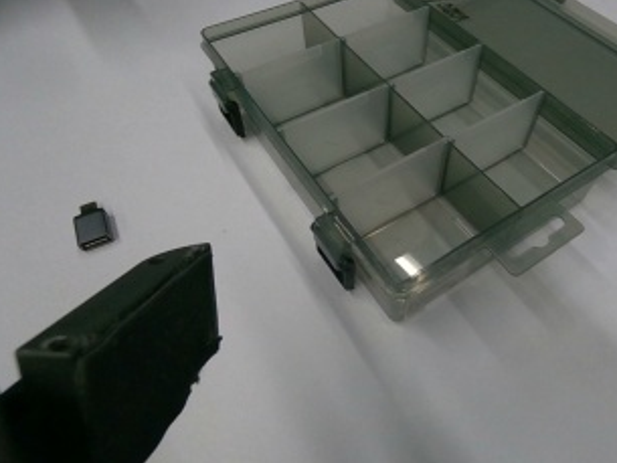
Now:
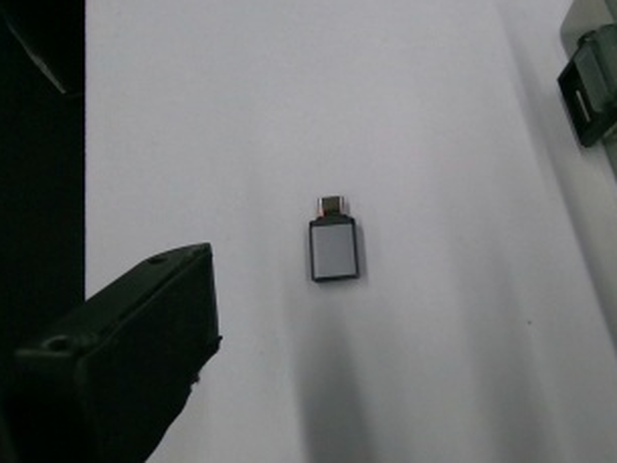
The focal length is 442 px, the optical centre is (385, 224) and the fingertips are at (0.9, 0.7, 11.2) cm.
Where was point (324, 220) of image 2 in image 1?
[84, 214]
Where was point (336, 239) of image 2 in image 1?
[92, 220]
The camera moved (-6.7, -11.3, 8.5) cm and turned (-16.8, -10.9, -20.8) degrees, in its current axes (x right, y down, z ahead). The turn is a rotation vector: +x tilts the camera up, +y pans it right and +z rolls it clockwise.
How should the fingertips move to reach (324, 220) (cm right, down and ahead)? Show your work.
In image 1: (84, 214)
Lens distortion: small
Without the rotation = (84, 214) rotated by (16.8, 10.9, 20.8) degrees = (219, -2)
Disparity in y = -2 − 220 = -222 px
Pixels from centre = -2 − 224 = -226 px
Depth = (focal length × move down − pixels from centre × move ahead) / disparity = (442 × (-11.3) − (-226) × 8.5) / (-222) = (-4994.6 − (-1921)) / (-222) = -3073.6 / (-222) = 13.8 cm
Right of the camera = (x − centre x) × depth / focal length = (324 − 385) × 13.8 / 442 = -1.9 cm
Down from the camera = (y − centre y) × depth / focal length = (220 − 224) × 13.8 / 442 = -0.1 cm
Offset = (right, down, depth) − fingertips = (-1.9, -0.1, 13.8) − (0.9, 0.7, 11.2) = (-2.8, -0.8, 2.6) cm
Would closing now pinch that exact spot? no
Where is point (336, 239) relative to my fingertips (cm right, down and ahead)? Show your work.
In image 1: (92, 220)
Lens distortion: small
Without the rotation = (92, 220) rotated by (16.8, 10.9, 20.8) degrees = (225, 6)
Disparity in y = 6 − 239 = -233 px
Pixels from centre = 6 − 224 = -218 px
Depth = (focal length × move down − pixels from centre × move ahead) / disparity = (442 × (-11.3) − (-218) × 8.5) / (-233) = (-4994.6 − (-1853)) / (-233) = -3141.6 / (-233) = 13.5 cm
Right of the camera = (x − centre x) × depth / focal length = (336 − 385) × 13.5 / 442 = -1.5 cm
Down from the camera = (y − centre y) × depth / focal length = (239 − 224) × 13.5 / 442 = 0.5 cm
Offset = (right, down, depth) − fingertips = (-1.5, 0.5, 13.5) − (0.9, 0.7, 11.2) = (-2.4, -0.2, 2.3) cm
Would closing now pinch that exact spot? no
